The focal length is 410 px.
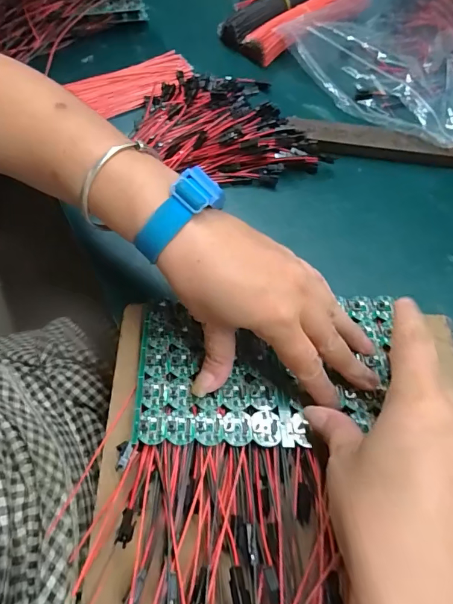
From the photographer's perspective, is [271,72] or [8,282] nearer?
[271,72]

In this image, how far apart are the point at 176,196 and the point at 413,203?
25.6 cm

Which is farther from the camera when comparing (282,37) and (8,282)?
(8,282)

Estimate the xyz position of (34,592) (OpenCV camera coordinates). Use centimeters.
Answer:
(-13.1, 19.2, 29.7)

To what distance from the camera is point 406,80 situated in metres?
0.40

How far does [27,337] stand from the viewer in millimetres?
452

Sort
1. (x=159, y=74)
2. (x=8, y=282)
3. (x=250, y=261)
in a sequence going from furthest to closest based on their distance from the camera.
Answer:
(x=8, y=282)
(x=159, y=74)
(x=250, y=261)

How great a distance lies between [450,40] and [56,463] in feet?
1.89

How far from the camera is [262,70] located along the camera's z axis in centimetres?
48.5

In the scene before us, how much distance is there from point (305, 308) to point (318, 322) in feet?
0.06

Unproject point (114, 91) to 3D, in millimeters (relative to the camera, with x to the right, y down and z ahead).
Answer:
(-134, -251, 445)

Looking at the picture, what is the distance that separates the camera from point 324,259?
1.211 feet

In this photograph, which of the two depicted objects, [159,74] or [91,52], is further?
[91,52]

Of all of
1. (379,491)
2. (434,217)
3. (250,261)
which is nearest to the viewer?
(379,491)

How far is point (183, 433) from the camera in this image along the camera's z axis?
280 mm

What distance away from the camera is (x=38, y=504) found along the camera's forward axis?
30.6 centimetres

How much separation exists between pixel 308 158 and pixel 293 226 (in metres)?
0.07

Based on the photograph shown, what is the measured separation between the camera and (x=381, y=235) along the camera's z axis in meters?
0.38

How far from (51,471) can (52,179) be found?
0.719ft

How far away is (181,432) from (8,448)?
5.75 inches

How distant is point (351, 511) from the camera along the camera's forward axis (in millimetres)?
193

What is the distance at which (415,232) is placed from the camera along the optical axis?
1.237 ft

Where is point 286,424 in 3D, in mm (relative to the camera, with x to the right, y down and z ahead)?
(38, 77, 288)
